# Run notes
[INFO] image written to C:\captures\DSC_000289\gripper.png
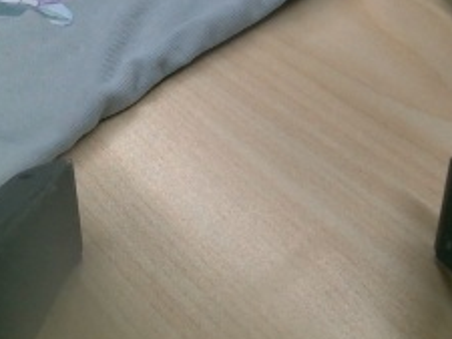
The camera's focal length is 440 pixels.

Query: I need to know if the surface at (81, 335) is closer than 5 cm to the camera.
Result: Nope.
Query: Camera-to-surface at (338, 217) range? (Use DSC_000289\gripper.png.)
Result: 10.6 cm.
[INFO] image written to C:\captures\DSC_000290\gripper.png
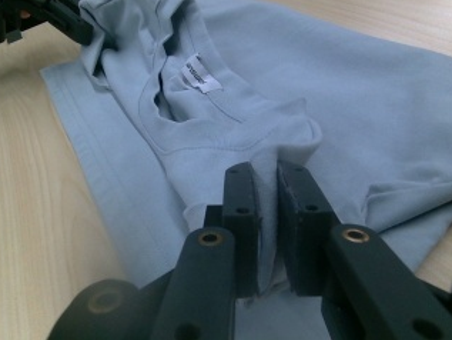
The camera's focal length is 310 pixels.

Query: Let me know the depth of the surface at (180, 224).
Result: 16.5 cm.
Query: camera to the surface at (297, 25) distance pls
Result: 26.4 cm.
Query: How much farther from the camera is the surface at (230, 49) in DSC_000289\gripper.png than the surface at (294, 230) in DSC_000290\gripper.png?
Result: 5.2 cm.
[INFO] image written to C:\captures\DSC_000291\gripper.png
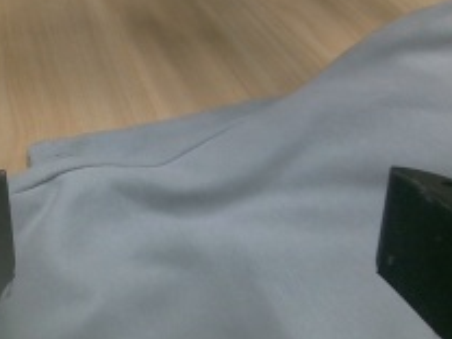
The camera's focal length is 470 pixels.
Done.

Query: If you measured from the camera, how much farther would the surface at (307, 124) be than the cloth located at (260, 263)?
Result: 3.7 cm.
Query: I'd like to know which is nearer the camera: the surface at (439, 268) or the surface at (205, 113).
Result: The surface at (439, 268).
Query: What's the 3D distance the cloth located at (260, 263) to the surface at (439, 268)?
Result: 8.9 cm.
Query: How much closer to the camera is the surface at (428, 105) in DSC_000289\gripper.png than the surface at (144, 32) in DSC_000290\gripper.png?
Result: 16.5 cm.
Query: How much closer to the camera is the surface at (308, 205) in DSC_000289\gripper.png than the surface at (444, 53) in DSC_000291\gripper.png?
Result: 10.5 cm.
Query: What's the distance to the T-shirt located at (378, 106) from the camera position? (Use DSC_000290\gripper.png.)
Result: 18.6 cm.
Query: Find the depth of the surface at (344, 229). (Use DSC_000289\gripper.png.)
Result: 10.4 cm.
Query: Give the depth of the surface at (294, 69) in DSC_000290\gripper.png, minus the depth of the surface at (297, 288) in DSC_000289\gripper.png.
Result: 13.7 cm.
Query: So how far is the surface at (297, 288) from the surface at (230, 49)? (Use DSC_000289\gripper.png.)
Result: 7.1 cm.
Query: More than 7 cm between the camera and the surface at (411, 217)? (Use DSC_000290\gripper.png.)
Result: Yep.
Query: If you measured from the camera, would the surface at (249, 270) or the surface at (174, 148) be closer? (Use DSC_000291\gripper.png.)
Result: The surface at (249, 270).
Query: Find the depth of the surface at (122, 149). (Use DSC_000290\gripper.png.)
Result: 22.1 cm.
